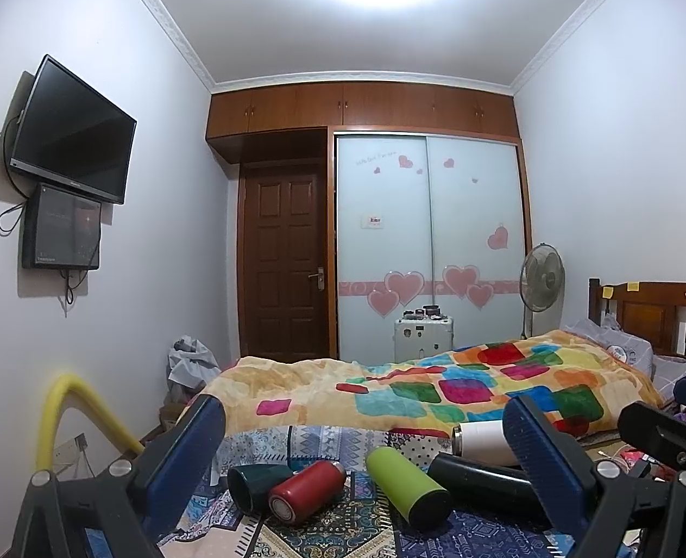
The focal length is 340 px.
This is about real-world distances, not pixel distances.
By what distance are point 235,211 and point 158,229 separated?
4.185 feet

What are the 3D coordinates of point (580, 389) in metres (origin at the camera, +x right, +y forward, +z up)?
(0.742, 0.812, -0.338)

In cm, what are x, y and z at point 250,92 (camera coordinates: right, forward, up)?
(-77.7, 236.5, 152.8)

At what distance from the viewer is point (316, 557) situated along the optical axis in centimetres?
28.5

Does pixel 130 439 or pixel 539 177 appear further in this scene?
pixel 539 177

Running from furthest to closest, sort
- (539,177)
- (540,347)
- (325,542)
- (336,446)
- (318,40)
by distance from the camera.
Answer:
(539,177) > (318,40) > (540,347) > (336,446) > (325,542)

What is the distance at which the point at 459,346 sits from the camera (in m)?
2.288

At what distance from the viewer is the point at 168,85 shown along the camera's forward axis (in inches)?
66.06

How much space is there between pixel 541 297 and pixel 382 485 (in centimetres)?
181.1

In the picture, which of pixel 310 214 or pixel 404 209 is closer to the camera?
pixel 404 209

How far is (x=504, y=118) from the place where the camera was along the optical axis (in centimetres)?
231.2

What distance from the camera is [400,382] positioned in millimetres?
957

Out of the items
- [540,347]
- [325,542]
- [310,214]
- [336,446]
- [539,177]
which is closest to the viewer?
[325,542]

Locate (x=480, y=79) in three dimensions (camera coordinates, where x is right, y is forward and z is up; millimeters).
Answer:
(1103, 2257, 1692)

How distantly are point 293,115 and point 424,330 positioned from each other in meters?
1.851

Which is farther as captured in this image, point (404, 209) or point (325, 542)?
point (404, 209)

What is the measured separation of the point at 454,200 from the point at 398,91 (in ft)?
3.260

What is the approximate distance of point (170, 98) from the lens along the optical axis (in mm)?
1730

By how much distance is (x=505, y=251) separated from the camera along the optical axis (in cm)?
230.5

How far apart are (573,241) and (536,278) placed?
1.227ft

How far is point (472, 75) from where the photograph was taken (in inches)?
87.06

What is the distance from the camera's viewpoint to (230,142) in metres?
2.502

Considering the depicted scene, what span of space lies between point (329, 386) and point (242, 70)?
2.472 meters
